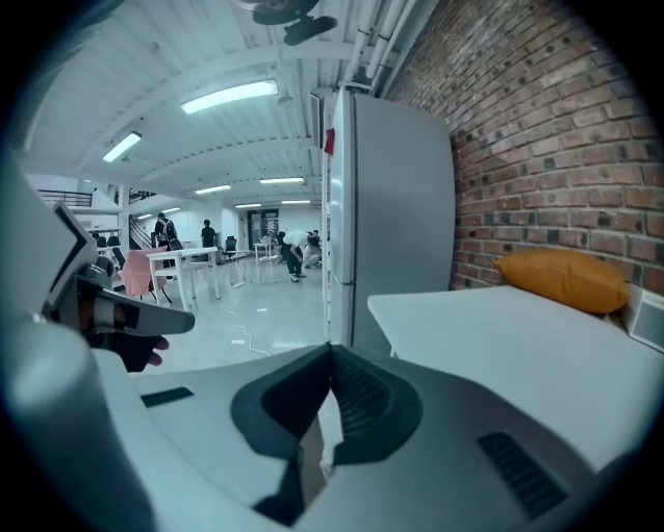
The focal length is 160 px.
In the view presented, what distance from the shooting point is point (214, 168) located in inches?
119.90

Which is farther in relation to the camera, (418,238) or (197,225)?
(197,225)

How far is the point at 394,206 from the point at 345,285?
1.199 feet

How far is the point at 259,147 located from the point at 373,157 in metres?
3.271

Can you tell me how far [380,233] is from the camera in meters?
0.579

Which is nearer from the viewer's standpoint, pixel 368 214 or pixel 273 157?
pixel 368 214

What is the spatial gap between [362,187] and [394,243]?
24.5cm

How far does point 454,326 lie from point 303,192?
428.7 cm

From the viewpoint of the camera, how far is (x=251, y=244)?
3.958 m

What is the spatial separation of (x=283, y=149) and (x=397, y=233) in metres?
3.282

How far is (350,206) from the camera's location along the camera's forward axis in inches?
21.44

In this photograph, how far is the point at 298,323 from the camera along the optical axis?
5.136 feet

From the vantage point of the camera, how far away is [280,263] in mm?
4590

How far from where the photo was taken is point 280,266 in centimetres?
451.0

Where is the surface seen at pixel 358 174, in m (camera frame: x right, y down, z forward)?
(0.097, -0.339, 0.530)

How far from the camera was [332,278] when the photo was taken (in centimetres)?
87.7

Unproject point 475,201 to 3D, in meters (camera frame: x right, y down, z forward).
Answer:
(0.650, -0.299, 0.538)

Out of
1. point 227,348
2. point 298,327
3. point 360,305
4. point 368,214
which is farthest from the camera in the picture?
point 298,327

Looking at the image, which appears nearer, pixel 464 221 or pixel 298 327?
pixel 464 221

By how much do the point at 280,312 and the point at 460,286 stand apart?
176.4cm

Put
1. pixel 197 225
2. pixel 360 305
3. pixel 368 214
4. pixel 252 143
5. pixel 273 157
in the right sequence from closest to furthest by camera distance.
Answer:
pixel 368 214 → pixel 360 305 → pixel 252 143 → pixel 273 157 → pixel 197 225

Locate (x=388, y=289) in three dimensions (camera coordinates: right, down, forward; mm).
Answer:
(234, 99, 622)

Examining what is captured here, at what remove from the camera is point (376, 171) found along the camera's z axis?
535 millimetres
